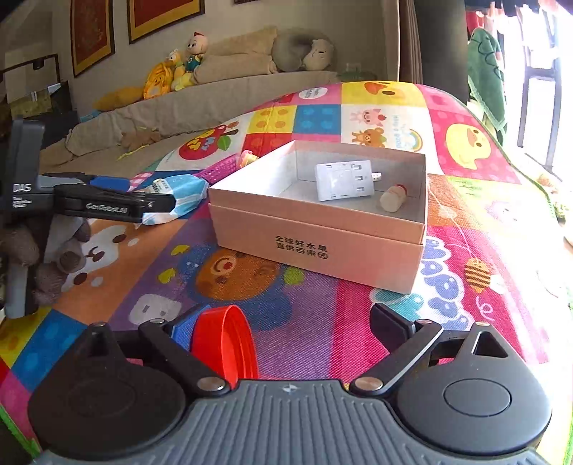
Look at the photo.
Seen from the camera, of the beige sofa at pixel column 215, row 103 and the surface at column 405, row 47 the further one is the beige sofa at pixel column 215, row 103.
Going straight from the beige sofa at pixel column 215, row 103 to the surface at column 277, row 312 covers 1364mm.
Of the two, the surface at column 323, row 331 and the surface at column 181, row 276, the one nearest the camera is the surface at column 323, row 331.
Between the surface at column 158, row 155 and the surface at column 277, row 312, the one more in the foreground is the surface at column 277, row 312.
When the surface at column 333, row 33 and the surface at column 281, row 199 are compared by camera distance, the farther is the surface at column 333, row 33.
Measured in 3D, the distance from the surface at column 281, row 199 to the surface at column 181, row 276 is 128mm.
